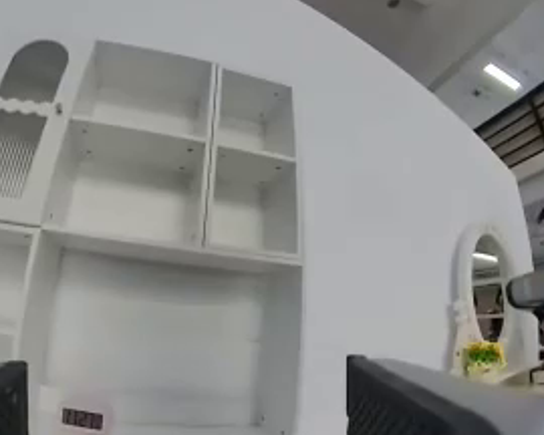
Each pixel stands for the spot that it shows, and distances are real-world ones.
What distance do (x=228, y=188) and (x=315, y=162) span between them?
405 mm

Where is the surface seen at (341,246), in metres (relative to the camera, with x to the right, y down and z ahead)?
(0.270, 0.112, 1.204)

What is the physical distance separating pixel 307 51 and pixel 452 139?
101.3 centimetres

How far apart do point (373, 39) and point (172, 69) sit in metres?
5.639

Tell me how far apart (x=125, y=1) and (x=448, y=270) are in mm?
2040

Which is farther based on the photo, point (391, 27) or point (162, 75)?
point (391, 27)

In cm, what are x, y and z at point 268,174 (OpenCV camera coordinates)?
(-0.8, -14.6, 103.1)

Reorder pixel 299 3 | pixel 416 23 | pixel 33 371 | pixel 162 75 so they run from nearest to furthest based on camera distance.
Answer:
pixel 33 371
pixel 162 75
pixel 299 3
pixel 416 23

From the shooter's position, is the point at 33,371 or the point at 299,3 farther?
the point at 299,3

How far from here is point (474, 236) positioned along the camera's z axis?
4.877 feet

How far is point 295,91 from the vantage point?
1.050m

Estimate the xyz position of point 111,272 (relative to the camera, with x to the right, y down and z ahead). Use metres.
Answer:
(-0.502, 0.181, 0.866)

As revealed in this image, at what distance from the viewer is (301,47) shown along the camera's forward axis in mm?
1505

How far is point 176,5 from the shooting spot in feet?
4.275

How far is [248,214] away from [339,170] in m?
0.472

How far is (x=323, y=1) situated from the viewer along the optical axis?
4595 mm

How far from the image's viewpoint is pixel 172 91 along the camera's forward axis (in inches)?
40.85

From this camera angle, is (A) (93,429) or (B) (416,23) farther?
(B) (416,23)

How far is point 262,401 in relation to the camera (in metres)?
0.889

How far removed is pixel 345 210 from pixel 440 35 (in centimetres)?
554.0

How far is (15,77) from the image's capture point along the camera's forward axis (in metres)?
0.613

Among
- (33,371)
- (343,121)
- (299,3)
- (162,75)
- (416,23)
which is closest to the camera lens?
(33,371)

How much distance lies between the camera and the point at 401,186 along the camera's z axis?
1.452m
